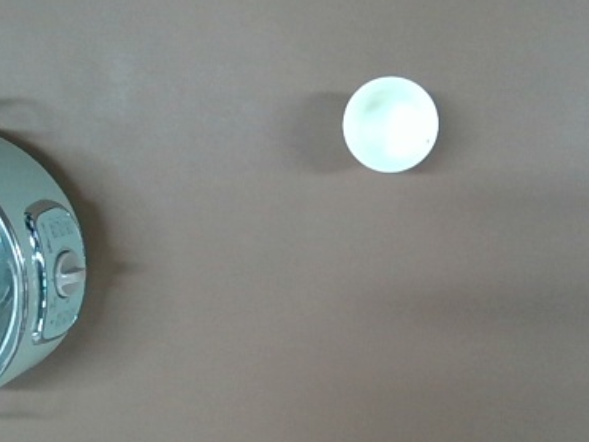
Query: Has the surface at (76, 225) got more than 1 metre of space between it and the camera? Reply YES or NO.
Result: NO
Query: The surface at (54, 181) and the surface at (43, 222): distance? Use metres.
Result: 0.078 metres
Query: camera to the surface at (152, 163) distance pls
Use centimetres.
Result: 60.5 centimetres
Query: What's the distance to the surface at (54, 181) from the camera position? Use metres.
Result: 0.588 metres
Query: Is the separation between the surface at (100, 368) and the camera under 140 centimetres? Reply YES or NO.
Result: YES
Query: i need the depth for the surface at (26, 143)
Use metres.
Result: 0.609 metres
